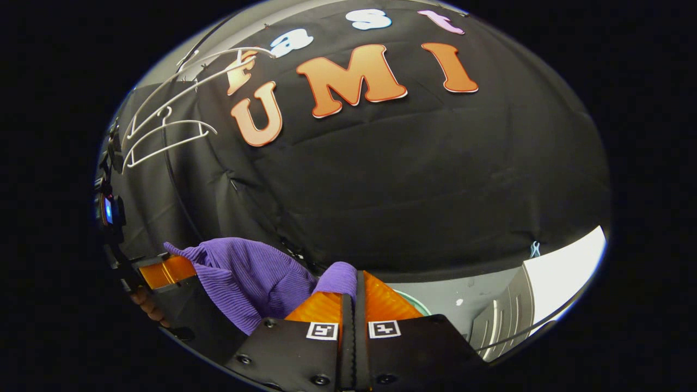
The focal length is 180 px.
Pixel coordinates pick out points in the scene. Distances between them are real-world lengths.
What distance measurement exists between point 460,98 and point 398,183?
0.51 metres

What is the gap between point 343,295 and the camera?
10.2 centimetres

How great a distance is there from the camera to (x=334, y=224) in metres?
0.87

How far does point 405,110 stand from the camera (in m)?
0.56

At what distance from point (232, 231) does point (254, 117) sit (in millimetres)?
661

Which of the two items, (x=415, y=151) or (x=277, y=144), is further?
(x=277, y=144)

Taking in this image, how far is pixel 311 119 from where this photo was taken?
635 mm

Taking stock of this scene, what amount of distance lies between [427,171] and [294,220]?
719mm

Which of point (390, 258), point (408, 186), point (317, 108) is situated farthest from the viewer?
point (390, 258)

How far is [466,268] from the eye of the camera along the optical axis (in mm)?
819

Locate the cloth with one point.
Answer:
(250, 274)

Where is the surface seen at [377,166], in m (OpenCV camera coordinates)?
(0.108, -0.155, 0.688)

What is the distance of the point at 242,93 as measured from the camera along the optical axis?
57.7 cm

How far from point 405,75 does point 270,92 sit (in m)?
0.57

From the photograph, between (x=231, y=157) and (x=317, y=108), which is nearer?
(x=317, y=108)

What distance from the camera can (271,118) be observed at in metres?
0.64

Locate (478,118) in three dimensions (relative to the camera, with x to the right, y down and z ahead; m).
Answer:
(0.523, -0.376, 0.492)

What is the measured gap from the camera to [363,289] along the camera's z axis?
111 millimetres

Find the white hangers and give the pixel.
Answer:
(163, 127)
